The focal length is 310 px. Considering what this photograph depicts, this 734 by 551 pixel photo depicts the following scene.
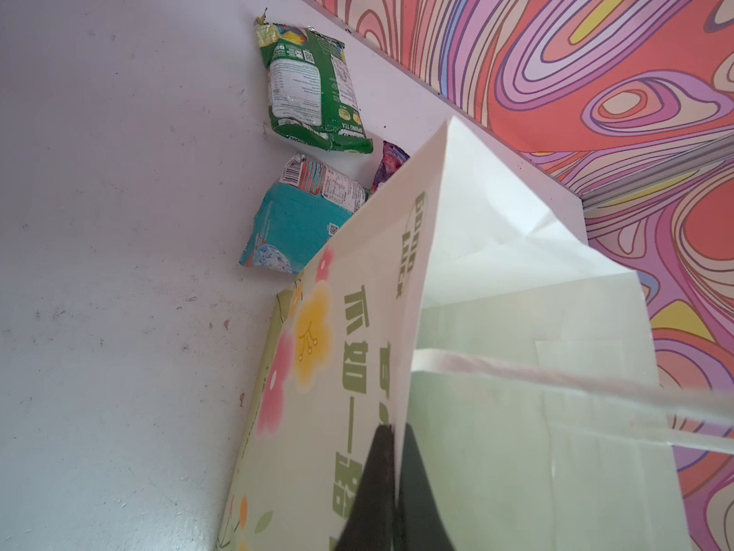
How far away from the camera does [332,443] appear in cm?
11.8

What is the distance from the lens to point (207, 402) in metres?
0.268

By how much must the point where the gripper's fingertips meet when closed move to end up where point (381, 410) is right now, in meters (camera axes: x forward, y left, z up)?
(-0.003, 0.002, 0.011)

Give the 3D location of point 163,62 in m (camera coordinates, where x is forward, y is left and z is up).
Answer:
(0.305, 0.195, 0.191)

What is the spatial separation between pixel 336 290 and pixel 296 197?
0.170m

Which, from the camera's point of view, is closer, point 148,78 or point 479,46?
point 148,78

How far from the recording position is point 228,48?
34.2 cm

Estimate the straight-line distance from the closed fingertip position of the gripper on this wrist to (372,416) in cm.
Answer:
0.9

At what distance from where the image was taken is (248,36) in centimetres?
35.8

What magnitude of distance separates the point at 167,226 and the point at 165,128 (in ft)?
0.293

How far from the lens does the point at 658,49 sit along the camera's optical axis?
46.7cm

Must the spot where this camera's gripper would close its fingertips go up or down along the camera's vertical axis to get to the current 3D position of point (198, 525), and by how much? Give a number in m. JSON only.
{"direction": "down", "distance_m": 0.133}

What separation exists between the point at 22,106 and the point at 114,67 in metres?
0.074

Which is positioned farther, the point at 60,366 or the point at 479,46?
the point at 479,46

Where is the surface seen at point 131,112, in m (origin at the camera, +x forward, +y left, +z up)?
(0.283, 0.207, 0.135)

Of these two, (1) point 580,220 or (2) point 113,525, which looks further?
(1) point 580,220

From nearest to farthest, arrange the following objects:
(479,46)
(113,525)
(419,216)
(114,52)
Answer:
1. (419,216)
2. (113,525)
3. (114,52)
4. (479,46)

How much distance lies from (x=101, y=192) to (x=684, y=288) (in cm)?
99.5

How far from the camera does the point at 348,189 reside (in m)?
0.342

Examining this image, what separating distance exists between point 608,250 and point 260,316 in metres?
0.885

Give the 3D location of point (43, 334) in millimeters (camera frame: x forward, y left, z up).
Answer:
(228, 223, -38)

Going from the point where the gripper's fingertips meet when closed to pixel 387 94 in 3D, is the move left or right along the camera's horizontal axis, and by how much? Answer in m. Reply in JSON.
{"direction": "right", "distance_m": 0.026}

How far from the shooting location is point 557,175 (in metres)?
0.759

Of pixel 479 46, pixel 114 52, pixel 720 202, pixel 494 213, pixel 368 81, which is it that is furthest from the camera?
pixel 720 202

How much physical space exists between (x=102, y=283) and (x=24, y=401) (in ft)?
0.268

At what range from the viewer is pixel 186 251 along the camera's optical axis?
282mm

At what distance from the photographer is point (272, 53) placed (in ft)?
1.105
